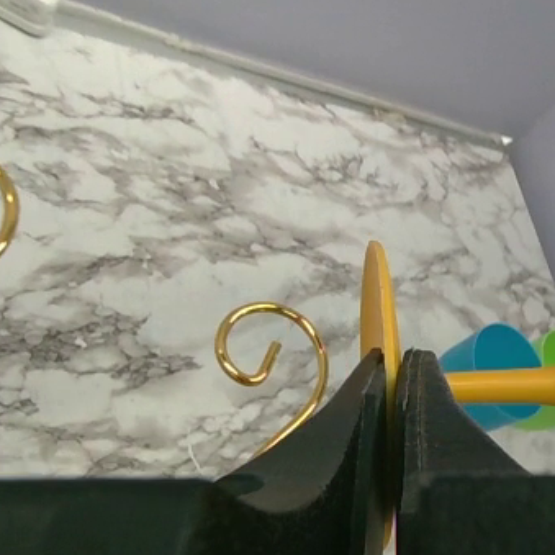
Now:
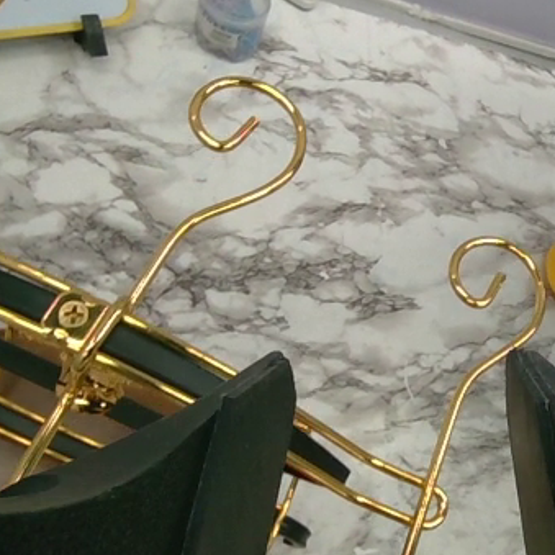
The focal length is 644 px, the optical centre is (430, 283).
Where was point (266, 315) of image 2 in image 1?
[5, 399]
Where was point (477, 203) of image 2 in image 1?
[256, 246]
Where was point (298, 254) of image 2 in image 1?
[45, 321]
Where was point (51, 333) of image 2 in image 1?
out of view
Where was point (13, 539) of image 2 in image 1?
on the gripper
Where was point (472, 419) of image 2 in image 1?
hidden
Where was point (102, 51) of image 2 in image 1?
out of view
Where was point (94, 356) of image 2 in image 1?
out of view
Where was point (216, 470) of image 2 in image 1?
on the gripper
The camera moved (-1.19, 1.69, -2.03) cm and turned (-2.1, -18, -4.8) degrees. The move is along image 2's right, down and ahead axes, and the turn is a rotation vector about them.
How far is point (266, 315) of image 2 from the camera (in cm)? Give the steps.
Same point in image 1: (5, 399)
Lens distortion: too large to triangulate
Depth by eye ≈ 51.2 cm
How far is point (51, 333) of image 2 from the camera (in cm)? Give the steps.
Same point in image 1: out of view, so can't triangulate
Depth by eye ≈ 17.9 cm
